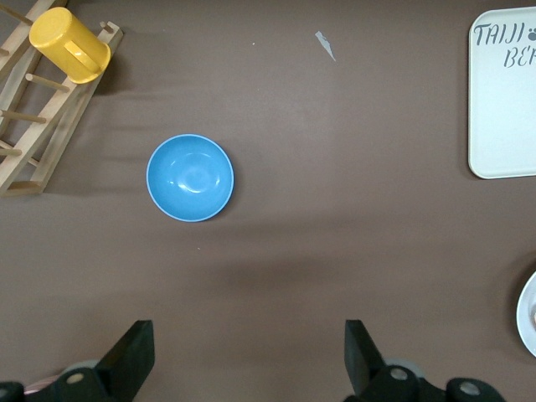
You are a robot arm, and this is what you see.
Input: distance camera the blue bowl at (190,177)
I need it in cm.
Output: 53.2 centimeters from the camera.
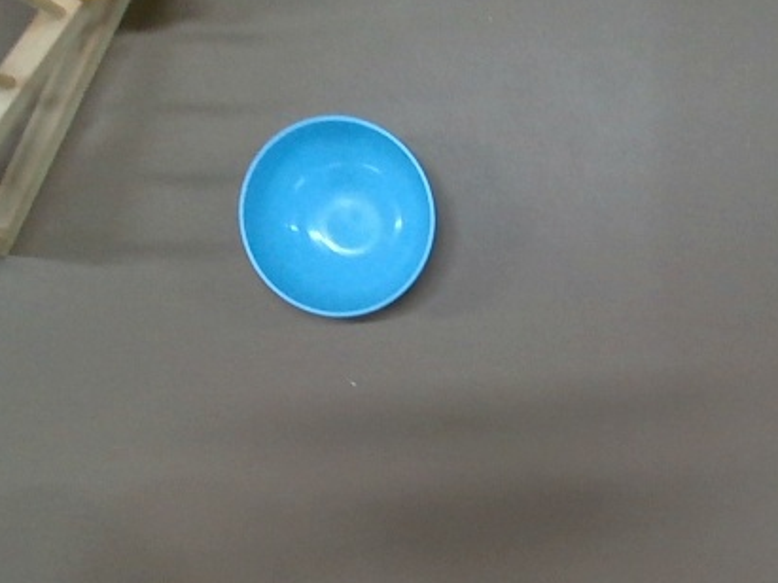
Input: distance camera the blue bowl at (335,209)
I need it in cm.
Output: 53.2 centimeters from the camera.
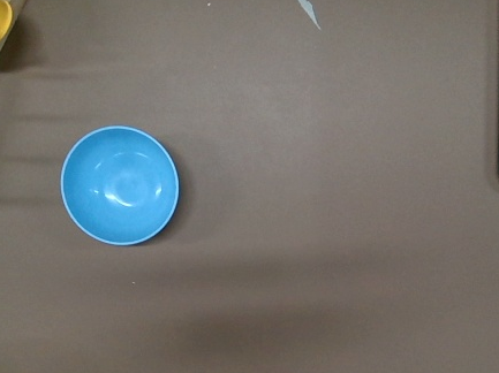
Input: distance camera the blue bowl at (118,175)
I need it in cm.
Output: 53.7 centimeters from the camera.
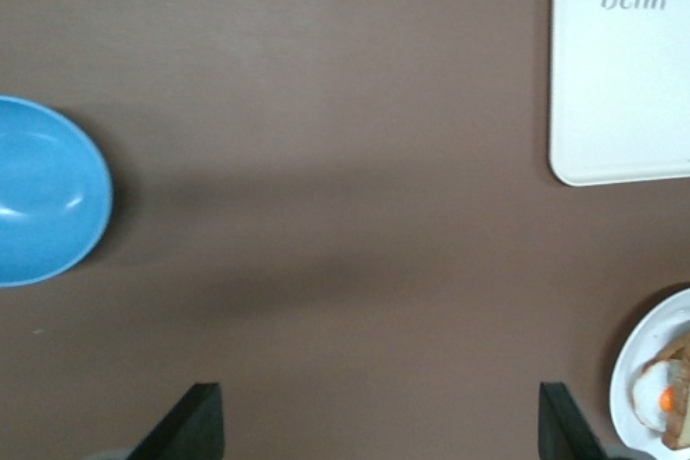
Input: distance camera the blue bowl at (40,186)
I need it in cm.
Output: 40.5 centimeters from the camera.
